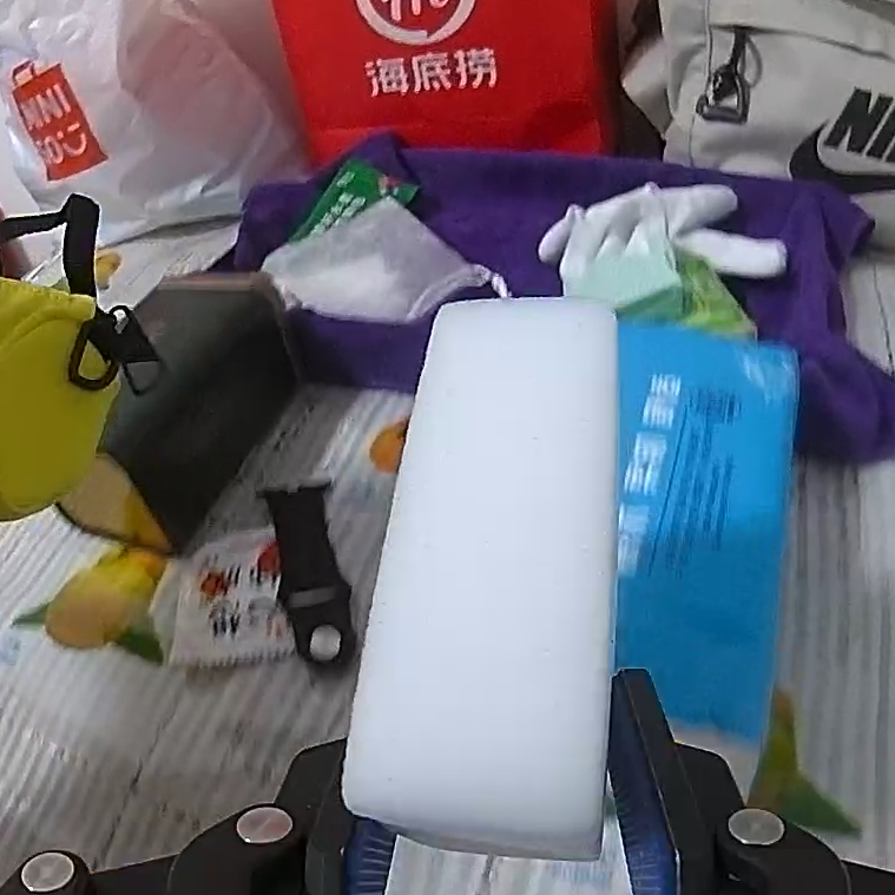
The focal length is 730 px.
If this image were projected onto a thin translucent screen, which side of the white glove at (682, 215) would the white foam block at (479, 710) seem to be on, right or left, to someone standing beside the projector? left
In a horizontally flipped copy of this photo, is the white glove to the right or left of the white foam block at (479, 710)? left
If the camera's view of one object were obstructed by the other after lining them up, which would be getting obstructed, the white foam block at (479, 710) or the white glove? the white glove
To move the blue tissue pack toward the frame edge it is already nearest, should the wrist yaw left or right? left
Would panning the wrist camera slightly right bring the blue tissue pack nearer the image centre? yes
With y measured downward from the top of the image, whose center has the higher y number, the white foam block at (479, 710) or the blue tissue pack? the white foam block
